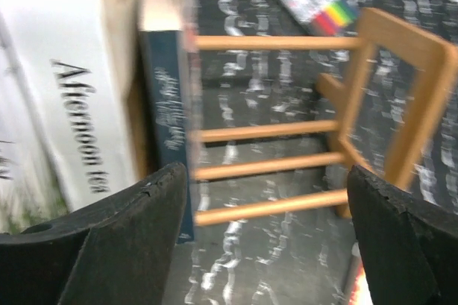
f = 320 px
Operator: In this photo, which edge of the dark blue book near (168, 29) faces toward the white barcode book near (64, 12): left or right?
[A] left
[B] right
Robot: A
Operator: For someone being photographed and looking back at this camera, is the white barcode book near (64, 12) on their left or right?
[A] right
[B] left
Robot: A
